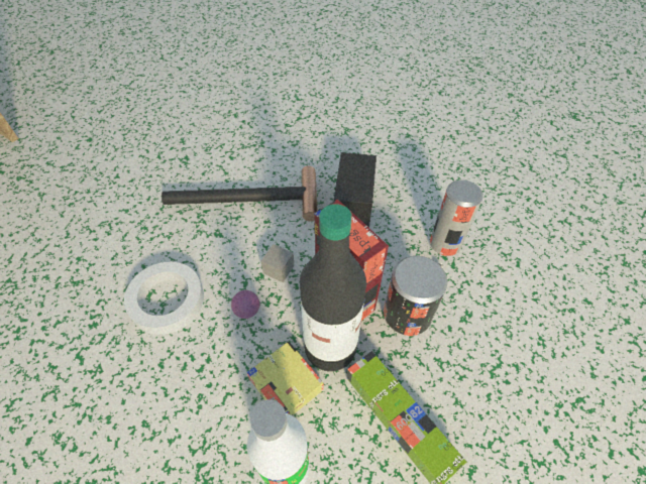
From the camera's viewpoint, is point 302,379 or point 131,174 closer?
point 302,379

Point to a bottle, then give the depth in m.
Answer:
[332, 294], 0.479 m

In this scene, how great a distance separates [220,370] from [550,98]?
2.935 feet

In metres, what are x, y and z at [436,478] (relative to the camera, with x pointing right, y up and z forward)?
(0.132, -0.275, 0.528)

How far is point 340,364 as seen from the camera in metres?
0.626

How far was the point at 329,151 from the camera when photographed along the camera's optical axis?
90.2 cm

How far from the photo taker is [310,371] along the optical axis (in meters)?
0.611

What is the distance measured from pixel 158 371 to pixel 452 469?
407mm

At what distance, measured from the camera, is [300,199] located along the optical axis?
81.5 centimetres

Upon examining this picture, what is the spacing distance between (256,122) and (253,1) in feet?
1.670

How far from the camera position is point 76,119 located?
37.69 inches

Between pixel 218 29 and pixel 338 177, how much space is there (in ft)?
2.174

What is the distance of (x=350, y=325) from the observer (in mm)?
534

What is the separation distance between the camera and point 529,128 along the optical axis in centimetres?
94.5

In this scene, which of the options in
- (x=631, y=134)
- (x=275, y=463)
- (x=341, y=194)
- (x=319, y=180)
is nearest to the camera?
(x=275, y=463)

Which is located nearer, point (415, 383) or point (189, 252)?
point (415, 383)

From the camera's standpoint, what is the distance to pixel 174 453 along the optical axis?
22.77 inches

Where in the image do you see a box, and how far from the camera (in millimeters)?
[356, 184], 754 millimeters

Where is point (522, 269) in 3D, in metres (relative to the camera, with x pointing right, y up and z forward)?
(0.325, -0.045, 0.741)

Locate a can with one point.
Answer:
[455,217]
